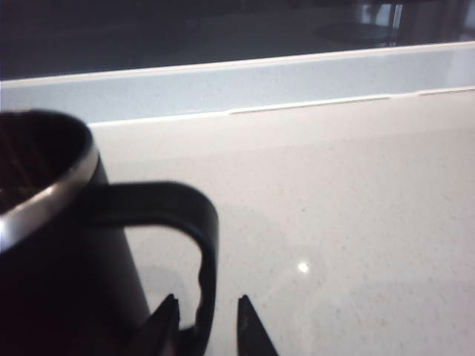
To crop the loop handle located at (x=204, y=229) out of this picture while leaving the mug located at (x=51, y=245) in, which edge, right or left, should the crop come from?
Answer: right
Suppose the picture is spun 180°: on which side of the loop handle located at (x=204, y=229) does the mug located at (x=51, y=245) land, right or left?
Answer: right
